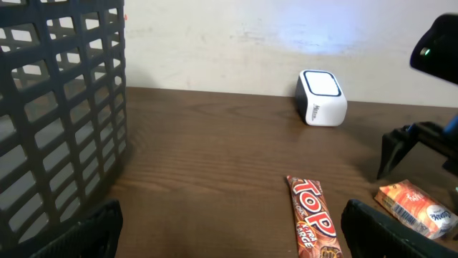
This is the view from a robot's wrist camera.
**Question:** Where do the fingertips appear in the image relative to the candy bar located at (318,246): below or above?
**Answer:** above

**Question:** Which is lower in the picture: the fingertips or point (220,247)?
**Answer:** point (220,247)

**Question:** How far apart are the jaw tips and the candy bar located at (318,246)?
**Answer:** roughly 0.204 m

